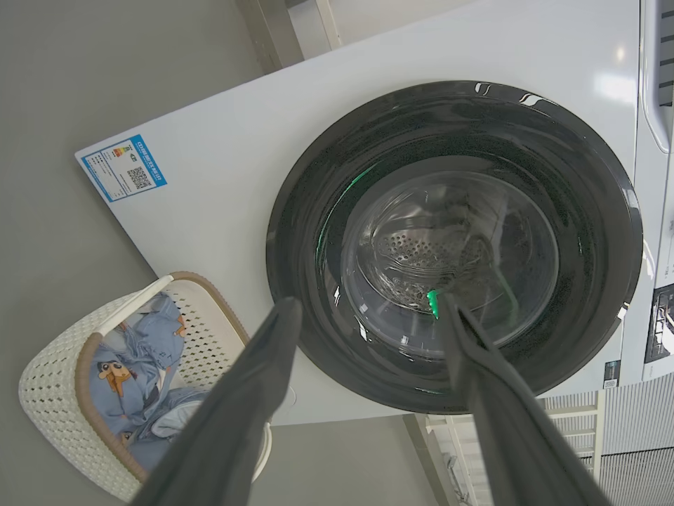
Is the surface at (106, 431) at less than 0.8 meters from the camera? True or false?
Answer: True.
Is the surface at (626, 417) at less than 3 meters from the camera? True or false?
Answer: True.
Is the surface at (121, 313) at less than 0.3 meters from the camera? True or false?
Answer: False.
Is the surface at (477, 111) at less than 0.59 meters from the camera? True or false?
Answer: True.
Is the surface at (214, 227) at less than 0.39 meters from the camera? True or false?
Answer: False.
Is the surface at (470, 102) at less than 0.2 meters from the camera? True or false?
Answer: False.
